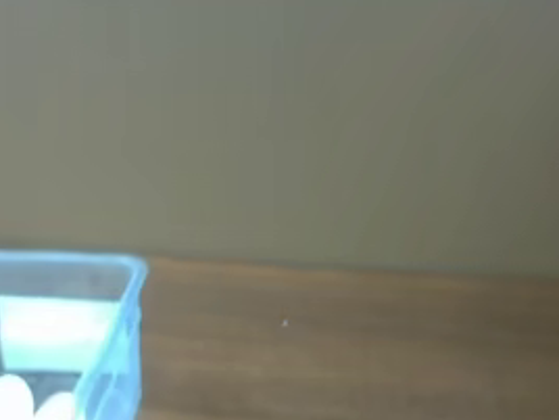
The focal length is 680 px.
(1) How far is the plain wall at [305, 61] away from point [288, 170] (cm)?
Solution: 9.9 cm.
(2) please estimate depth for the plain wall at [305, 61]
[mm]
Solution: 586 mm.
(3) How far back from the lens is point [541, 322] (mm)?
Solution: 562 mm.
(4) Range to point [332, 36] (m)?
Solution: 0.574 m.
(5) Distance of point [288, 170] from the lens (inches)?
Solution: 24.6 in.
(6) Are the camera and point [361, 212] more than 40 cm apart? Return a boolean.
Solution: True
